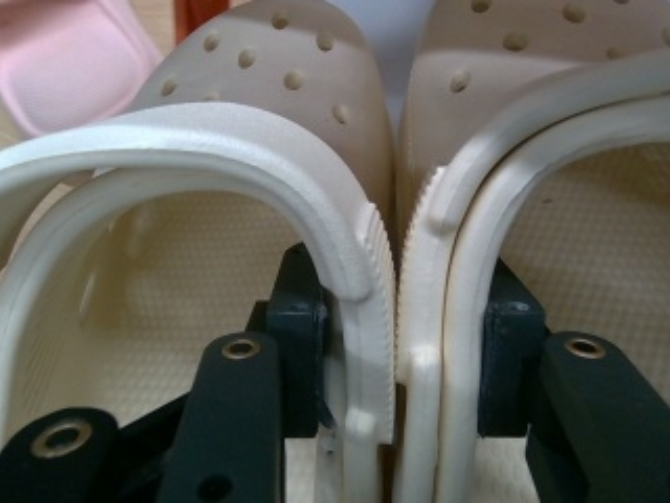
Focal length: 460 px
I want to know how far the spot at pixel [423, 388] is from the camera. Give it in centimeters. Around 7.9cm.
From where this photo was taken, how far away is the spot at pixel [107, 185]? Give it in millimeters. Around 85mm.
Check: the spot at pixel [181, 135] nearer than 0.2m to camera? Yes.
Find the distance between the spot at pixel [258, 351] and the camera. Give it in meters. Around 0.073m.
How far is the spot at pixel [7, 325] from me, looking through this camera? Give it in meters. Around 0.098m.
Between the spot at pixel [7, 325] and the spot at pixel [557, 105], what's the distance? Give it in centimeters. Around 11.6cm.
